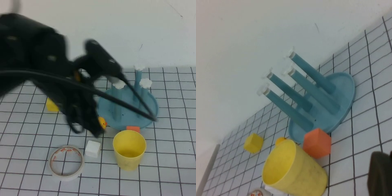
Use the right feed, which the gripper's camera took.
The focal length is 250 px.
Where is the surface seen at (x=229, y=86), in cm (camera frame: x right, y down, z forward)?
(-18.1, -3.3, 68.5)

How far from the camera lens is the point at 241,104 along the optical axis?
0.726 meters

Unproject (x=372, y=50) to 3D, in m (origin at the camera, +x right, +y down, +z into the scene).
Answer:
(0.147, -0.090, 0.474)

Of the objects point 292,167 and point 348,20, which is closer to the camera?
point 292,167

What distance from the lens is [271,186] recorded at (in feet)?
1.076

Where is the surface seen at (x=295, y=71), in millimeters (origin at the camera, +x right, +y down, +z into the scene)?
(3, -43, 399)

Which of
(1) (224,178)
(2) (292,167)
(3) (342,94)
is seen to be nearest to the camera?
(2) (292,167)

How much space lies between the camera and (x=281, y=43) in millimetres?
580

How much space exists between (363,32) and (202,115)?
537 mm

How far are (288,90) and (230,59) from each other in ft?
0.724

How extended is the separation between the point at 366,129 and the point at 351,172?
67 mm

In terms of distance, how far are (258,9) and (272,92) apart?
21.1cm

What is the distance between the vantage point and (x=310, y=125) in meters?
0.458

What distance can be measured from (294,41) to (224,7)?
17.0 centimetres

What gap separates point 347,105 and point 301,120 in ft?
0.282

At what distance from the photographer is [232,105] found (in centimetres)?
73.3

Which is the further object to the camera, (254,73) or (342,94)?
(254,73)

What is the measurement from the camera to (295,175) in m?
0.318

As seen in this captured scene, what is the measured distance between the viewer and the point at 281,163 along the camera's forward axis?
1.220 ft

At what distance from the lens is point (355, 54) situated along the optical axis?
1.664 feet

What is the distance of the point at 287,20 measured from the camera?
1.781ft

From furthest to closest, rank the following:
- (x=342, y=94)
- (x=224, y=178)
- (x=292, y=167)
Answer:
(x=224, y=178) → (x=342, y=94) → (x=292, y=167)

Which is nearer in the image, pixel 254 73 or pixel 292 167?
pixel 292 167
